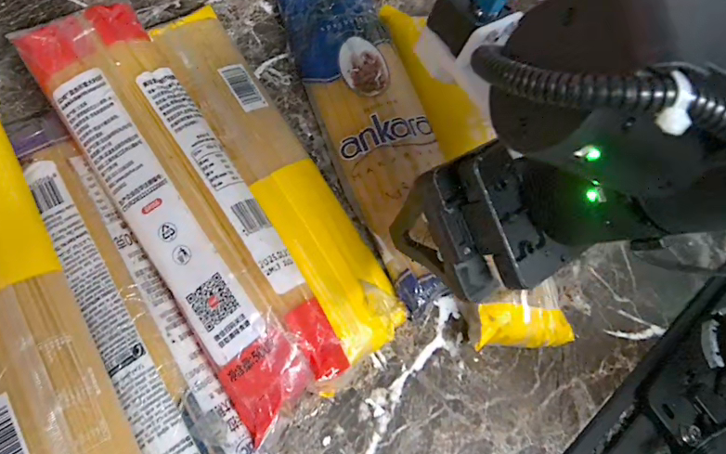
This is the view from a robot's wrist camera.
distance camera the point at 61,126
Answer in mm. Roughly 372 mm.
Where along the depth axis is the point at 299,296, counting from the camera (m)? Roughly 0.376 m.
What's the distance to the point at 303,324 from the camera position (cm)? Roughly 36.9 cm.
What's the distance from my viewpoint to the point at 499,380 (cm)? Roughly 46.7 cm.
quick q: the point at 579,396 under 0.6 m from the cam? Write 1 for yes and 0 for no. 1
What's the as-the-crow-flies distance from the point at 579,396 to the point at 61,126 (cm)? Roughly 39.6 cm.
